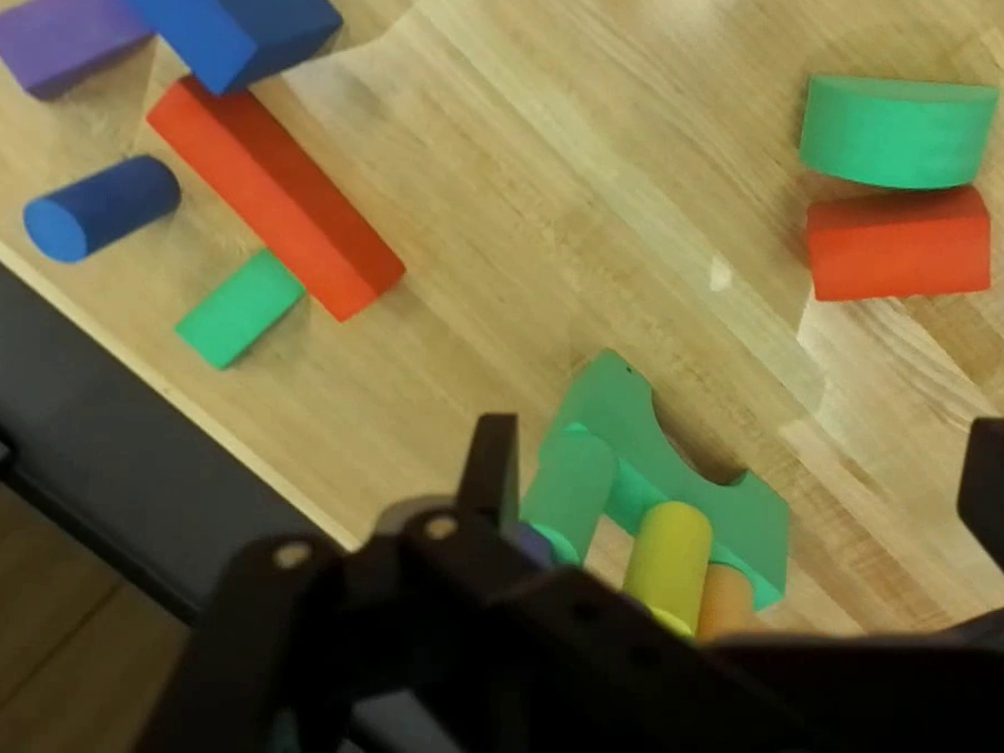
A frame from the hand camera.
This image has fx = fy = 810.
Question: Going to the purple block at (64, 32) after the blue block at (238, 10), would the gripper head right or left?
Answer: Left.

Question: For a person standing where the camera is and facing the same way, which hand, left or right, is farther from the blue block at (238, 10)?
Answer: Right.

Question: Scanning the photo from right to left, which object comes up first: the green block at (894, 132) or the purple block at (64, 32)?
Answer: The green block.

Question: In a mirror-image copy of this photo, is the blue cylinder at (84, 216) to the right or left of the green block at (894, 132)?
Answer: Right.

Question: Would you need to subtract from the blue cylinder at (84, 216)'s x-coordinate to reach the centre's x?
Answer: No.

